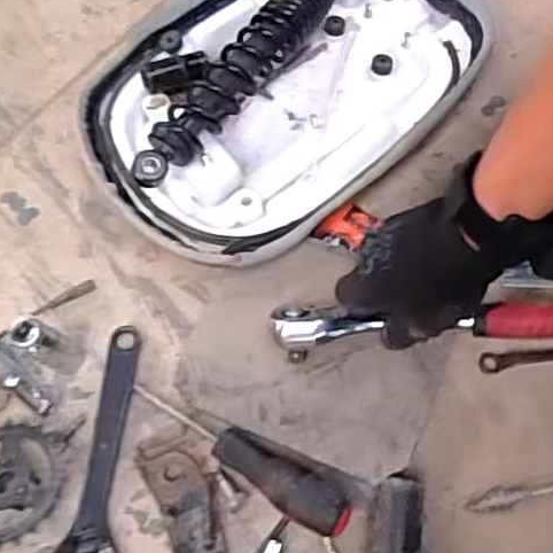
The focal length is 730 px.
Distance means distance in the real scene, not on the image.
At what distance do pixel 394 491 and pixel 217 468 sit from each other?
0.128m

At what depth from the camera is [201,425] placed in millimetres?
571

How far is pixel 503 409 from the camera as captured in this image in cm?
55.5

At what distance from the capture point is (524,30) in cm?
66.4

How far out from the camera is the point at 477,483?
1.768 feet

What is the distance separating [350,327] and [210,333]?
0.114 metres

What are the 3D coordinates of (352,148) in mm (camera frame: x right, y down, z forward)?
(66, -110, 611)

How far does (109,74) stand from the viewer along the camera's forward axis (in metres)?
0.671

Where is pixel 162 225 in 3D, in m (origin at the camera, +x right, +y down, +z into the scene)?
(-0.090, -0.044, 0.602)

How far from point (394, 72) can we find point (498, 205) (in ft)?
1.013

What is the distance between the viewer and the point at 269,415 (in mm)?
545

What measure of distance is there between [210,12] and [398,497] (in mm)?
459

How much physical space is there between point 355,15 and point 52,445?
45.7 cm

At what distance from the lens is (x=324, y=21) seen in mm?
670

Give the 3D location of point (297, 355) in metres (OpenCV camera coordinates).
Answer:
(0.017, 0.054, 0.536)

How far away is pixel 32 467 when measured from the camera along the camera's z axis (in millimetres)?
571

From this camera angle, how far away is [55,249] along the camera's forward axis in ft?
2.135
